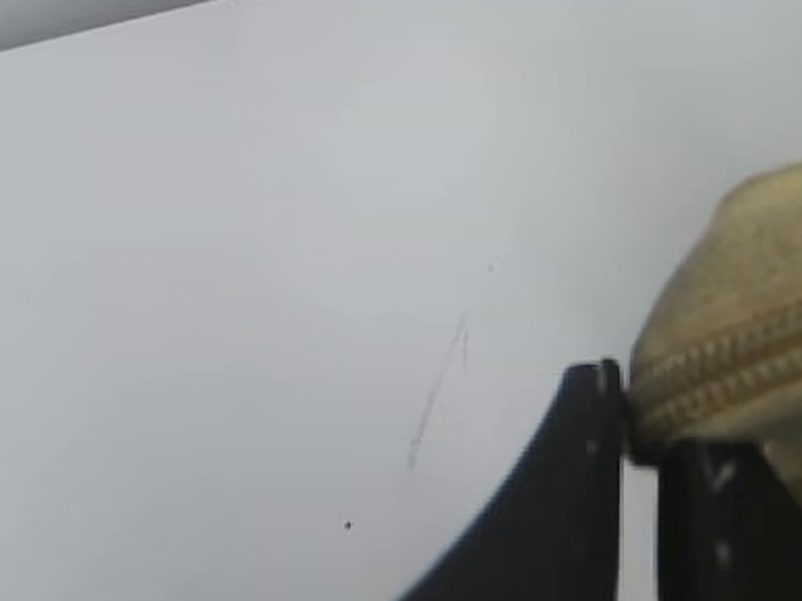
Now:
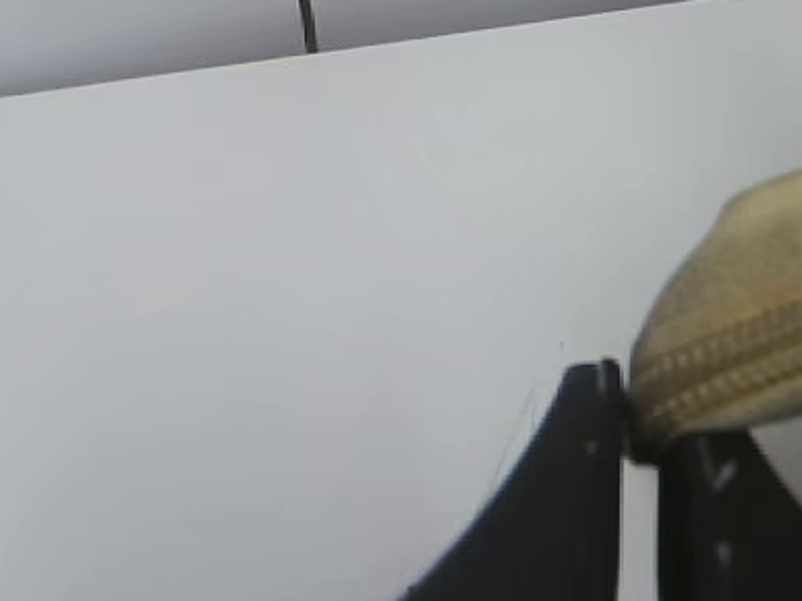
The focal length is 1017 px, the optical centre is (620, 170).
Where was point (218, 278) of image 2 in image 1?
[130, 244]
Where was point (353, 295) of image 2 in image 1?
[273, 247]
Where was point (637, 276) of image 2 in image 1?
[568, 197]
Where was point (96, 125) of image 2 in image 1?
out of view
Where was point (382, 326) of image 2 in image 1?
[306, 275]
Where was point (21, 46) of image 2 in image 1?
out of view
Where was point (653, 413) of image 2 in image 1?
on the gripper
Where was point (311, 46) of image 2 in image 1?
out of view
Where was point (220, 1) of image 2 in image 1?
out of view
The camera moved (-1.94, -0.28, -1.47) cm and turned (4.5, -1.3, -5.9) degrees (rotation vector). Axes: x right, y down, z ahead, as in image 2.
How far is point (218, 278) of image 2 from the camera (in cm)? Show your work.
In image 1: (130, 244)
Lens distortion: small
Corrected for the turn = (130, 244) rotated by (-4.5, 1.3, 5.9) degrees = (146, 274)
Disparity in x = 146 - 218 = -72 px
Pixels from centre = 146 - 620 = -474 px
Depth = (focal length * move right - pixels from centre * move ahead) / disparity = (1017 * (-1.94) - (-474) * (-1.47)) / (-72) = (-1972.98 - 696.78) / (-72) = -2669.76 / (-72) = 37.1 cm
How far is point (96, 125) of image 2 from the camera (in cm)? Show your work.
In image 1: out of view, so can't triangulate
Depth ≈ 43.3 cm
